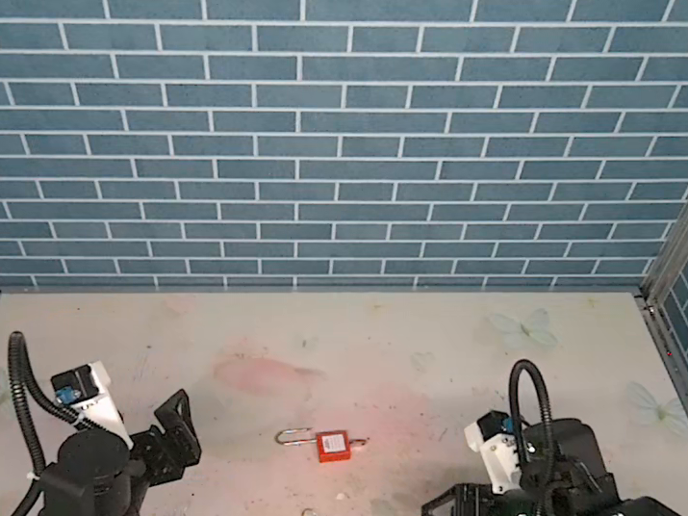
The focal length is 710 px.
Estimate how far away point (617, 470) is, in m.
1.019
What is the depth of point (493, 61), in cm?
94.5
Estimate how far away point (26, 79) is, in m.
0.972
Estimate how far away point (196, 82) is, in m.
0.976
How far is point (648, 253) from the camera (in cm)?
122.2
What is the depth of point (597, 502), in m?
0.666
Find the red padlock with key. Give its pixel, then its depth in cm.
(332, 448), 101.4 cm
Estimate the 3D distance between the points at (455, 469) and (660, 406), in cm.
35.6
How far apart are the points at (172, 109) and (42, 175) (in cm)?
23.7
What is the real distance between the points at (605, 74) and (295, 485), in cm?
71.2
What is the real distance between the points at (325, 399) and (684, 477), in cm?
52.8
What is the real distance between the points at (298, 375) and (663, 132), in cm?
65.0
